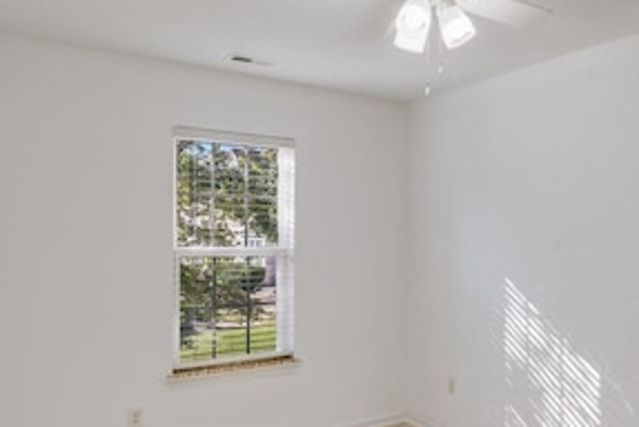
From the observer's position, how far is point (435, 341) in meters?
4.32

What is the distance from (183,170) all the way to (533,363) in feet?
8.00

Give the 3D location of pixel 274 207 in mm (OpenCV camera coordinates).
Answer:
(-274, -30, 4254)

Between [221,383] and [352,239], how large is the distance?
1334 mm

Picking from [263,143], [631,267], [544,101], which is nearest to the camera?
[631,267]

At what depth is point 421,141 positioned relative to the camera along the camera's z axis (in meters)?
4.52

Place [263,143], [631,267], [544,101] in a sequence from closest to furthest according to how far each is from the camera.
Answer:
1. [631,267]
2. [544,101]
3. [263,143]

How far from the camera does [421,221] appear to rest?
450cm

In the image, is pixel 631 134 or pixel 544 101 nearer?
pixel 631 134

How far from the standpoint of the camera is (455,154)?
13.7ft

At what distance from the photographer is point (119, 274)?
12.1 feet

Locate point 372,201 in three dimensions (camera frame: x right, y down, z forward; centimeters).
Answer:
(42, -8, 454)

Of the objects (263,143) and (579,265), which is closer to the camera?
(579,265)

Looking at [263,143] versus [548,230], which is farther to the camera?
[263,143]

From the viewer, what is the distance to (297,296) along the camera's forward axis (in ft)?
13.8

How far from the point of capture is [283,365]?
412 centimetres

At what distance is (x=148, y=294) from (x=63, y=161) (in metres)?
0.87

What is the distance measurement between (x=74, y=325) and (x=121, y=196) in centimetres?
76

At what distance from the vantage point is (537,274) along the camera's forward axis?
349cm

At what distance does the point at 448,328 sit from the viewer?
4.19 meters

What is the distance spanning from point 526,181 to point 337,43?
139cm

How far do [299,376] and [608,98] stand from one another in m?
2.64

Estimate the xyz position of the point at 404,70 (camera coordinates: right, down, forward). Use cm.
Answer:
(53, -87, 372)
